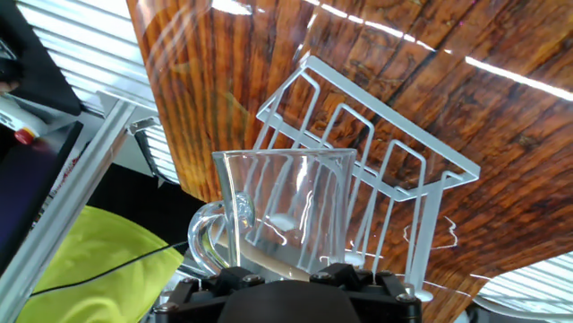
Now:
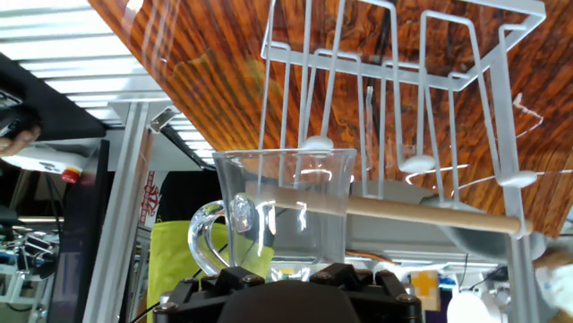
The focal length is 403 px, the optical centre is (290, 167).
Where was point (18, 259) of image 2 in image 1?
out of view
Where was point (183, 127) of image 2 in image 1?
[155, 136]
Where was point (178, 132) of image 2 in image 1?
[148, 138]
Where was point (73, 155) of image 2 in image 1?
[36, 119]
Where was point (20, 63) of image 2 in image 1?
[33, 28]
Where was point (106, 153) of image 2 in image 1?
[76, 134]
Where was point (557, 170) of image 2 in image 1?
[452, 289]
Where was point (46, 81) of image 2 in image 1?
[48, 51]
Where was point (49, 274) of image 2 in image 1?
out of view
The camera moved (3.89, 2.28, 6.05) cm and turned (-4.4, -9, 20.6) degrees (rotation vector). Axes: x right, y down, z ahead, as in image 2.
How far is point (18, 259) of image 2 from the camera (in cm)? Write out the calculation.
In image 1: out of view, so can't triangulate
Depth by eye: about 254.4 cm
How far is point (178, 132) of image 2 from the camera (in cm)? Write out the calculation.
In image 1: (148, 138)
Lens distortion: small
Corrected for the turn = (148, 138) rotated by (4.4, 9, -20.6) degrees = (208, 148)
Parallax in x = 208 - 178 = 30 px
Pixels from centre = 208 - 290 = -82 px
Depth = (focal length * move right - pixels from centre * move ahead) / parallax = (403 * 3.89 - (-82) * 6.05) / 30 = (1567.67 - (-496.1)) / 30 = 2063.77 / 30 = 68.8 cm
